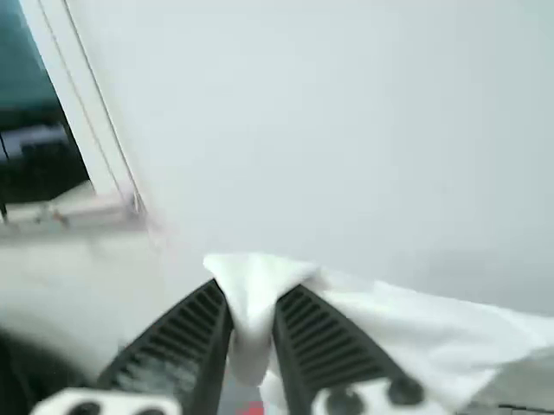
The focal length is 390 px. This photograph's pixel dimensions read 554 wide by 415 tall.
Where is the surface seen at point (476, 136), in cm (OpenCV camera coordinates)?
(22.9, -8.2, 44.8)

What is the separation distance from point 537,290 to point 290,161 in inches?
14.70

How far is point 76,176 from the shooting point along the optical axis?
0.619 m

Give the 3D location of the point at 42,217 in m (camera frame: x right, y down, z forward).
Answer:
(-0.335, 0.013, 0.564)

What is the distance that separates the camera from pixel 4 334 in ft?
2.428

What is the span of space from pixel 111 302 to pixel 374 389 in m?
0.660

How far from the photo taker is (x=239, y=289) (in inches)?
4.73

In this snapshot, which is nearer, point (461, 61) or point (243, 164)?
point (461, 61)

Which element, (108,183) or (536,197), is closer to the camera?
(536,197)

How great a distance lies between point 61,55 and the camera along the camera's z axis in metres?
0.467

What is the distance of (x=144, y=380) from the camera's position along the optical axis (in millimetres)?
81

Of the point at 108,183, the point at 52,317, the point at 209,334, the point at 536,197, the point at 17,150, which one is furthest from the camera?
the point at 52,317

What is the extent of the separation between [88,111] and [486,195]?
506mm

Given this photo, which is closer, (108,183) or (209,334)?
(209,334)

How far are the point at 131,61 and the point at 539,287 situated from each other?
23.40 inches

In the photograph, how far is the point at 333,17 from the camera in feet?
1.344

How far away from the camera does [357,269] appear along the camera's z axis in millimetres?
548

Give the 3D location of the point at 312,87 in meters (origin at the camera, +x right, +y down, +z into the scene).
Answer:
(0.041, -0.137, 0.446)

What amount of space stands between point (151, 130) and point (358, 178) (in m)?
0.271

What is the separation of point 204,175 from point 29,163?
1.034 ft

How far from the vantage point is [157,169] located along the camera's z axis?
524 millimetres

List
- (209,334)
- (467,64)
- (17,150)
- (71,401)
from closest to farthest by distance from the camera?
(71,401)
(209,334)
(467,64)
(17,150)

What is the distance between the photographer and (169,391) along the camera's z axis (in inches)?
3.12
